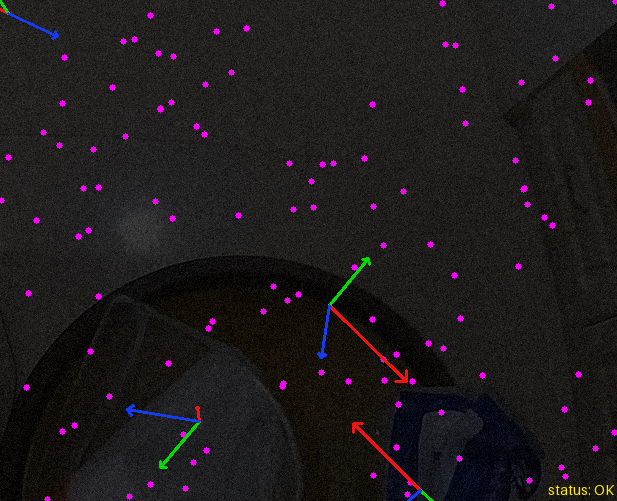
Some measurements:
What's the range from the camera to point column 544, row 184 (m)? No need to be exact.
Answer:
1.16
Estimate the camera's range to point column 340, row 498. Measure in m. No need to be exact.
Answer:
0.41
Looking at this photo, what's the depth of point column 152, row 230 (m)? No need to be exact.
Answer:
0.84
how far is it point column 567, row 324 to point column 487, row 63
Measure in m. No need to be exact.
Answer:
0.64
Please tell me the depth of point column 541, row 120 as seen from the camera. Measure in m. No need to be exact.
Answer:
1.17
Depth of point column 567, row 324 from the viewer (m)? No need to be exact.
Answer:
1.06
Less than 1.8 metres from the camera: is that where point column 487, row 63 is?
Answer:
Yes
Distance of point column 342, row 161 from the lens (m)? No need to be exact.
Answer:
1.02
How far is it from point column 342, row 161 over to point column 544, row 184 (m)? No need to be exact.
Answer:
0.44
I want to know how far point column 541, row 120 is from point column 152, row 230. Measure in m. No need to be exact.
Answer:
0.82
